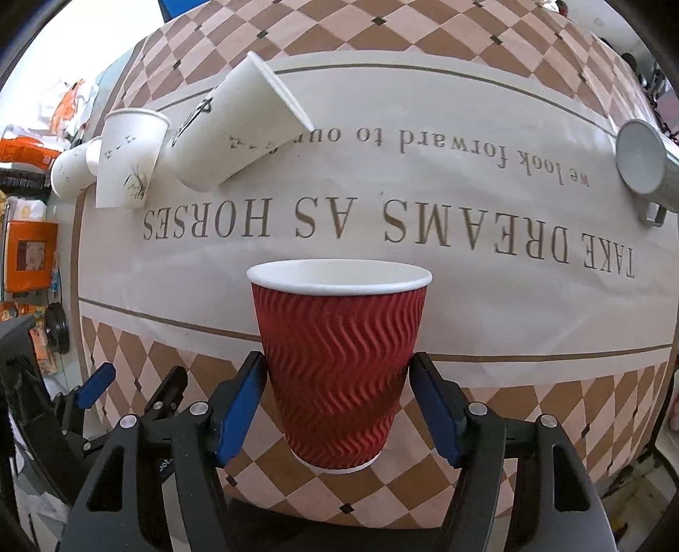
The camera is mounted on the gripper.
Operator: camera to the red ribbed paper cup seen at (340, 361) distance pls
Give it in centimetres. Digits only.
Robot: 9
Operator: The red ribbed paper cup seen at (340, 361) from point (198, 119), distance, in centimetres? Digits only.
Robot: 16
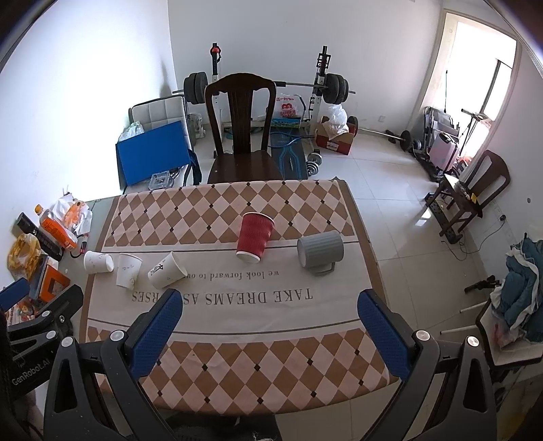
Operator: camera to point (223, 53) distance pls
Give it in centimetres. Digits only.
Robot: 150
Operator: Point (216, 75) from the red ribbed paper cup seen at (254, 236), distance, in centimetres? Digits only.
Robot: 180
